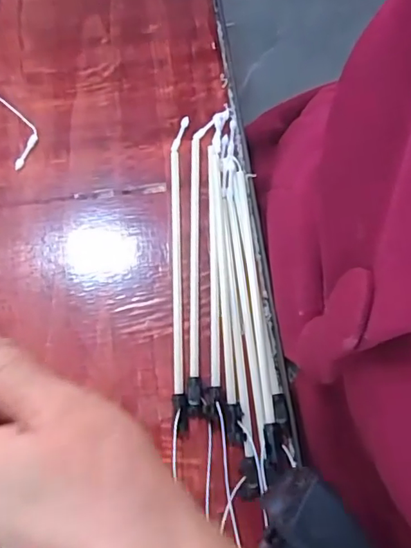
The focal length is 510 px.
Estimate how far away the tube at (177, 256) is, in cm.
36.0
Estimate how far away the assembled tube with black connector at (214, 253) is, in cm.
35.8
